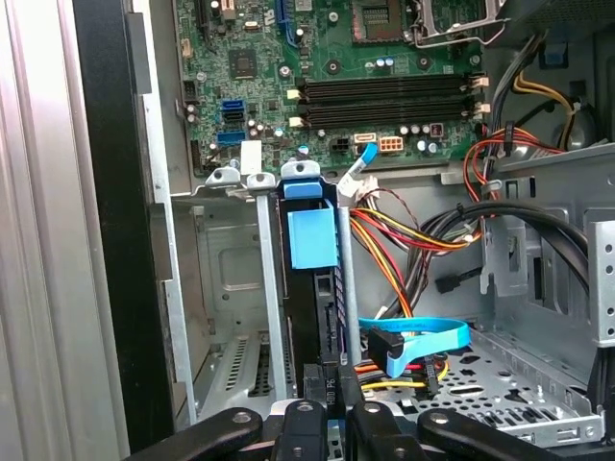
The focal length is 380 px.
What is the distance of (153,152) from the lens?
155 millimetres

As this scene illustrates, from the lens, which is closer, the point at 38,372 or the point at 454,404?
the point at 454,404

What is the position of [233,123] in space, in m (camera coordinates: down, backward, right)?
(-0.089, -0.300, -0.058)

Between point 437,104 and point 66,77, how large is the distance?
0.993 ft

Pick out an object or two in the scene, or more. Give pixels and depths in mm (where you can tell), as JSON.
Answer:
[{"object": "disk", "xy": [323, 316], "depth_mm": 179}, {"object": "blue data cable", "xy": [423, 338]}]

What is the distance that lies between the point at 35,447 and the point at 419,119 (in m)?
0.427

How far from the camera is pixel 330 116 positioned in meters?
0.301

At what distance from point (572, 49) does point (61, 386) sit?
52.6 centimetres

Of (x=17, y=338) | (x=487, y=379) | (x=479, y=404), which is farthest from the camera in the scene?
(x=17, y=338)

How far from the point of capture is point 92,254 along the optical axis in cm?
31.8

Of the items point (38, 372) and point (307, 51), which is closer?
point (307, 51)

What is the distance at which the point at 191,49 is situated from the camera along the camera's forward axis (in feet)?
0.958

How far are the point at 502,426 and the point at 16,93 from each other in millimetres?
410

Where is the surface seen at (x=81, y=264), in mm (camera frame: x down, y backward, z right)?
(25, -317, -190)

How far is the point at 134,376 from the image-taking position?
0.152 metres

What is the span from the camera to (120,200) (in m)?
0.148

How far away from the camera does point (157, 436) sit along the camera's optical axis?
155mm

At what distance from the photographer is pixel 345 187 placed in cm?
26.0
